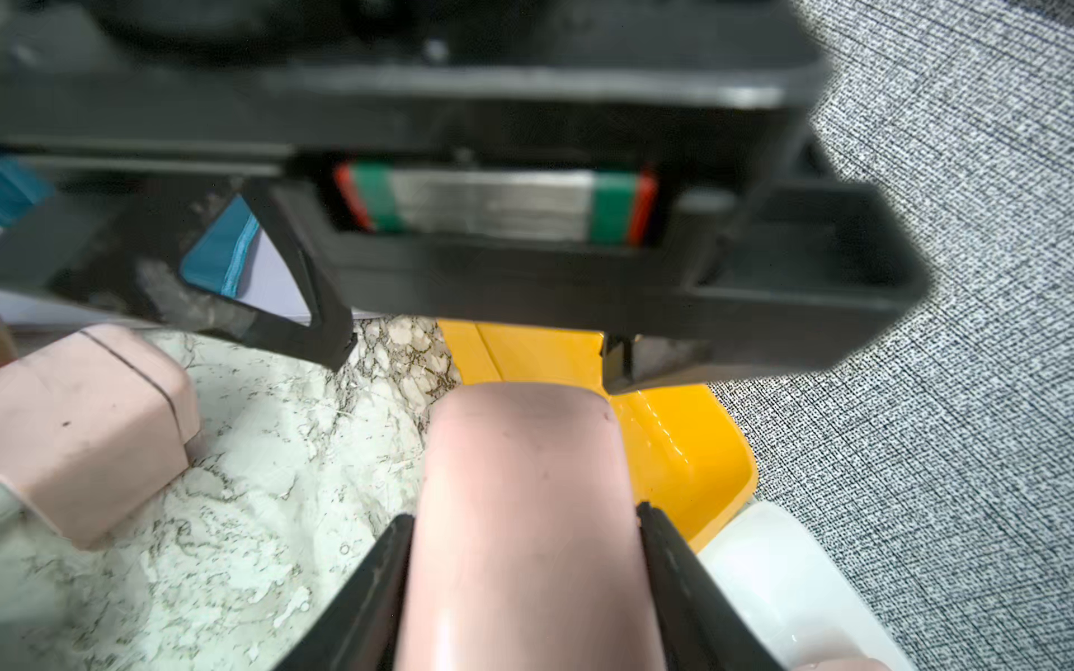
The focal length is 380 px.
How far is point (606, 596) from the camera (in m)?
0.072
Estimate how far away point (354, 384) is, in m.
0.311
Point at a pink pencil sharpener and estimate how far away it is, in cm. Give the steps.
Location: (522, 523)
Edge pixels: (415, 526), (637, 526)
Apparent size = 637 − 415 = 222 px
Actual size ≈ 4.8 cm
Depth = focal length × actual size ÷ apparent size = 380 × 4.8 ÷ 222 = 8.2 cm
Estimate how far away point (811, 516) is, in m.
0.439
